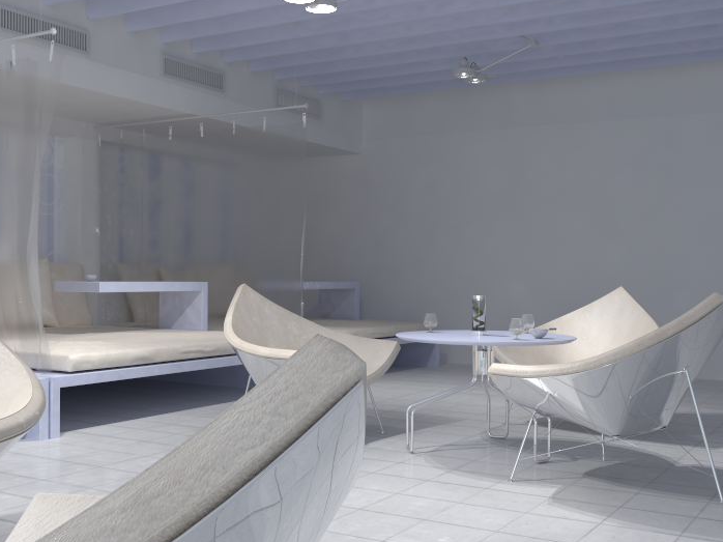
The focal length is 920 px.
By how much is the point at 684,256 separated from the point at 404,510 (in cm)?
512

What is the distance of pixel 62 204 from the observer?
23.9 ft

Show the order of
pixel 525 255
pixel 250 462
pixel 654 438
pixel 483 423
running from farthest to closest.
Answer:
pixel 525 255 > pixel 483 423 > pixel 654 438 > pixel 250 462

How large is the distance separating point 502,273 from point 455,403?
270 cm

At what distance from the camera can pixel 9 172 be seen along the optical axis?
4.53 meters

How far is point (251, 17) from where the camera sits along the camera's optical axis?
6.14 m

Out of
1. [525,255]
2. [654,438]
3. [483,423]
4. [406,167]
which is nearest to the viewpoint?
[654,438]

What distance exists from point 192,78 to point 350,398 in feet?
21.1

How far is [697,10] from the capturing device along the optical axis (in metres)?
5.75

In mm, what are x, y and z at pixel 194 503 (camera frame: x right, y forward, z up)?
(-114, 619, -158)

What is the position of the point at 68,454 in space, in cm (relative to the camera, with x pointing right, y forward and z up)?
(-130, 403, -81)

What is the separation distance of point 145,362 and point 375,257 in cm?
425

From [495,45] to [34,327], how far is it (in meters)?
3.95

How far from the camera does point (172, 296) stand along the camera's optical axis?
6752 millimetres

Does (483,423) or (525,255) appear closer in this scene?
(483,423)

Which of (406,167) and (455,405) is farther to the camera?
(406,167)

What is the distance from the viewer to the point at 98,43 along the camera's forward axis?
6.03m

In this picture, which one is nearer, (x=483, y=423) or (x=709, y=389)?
(x=483, y=423)

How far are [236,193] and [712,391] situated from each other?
3699 millimetres

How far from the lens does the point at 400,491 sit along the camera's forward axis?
135 inches

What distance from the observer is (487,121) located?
8.40 meters

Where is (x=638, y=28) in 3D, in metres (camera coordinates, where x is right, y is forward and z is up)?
(1.86, 6.26, 1.63)

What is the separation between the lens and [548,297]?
811cm
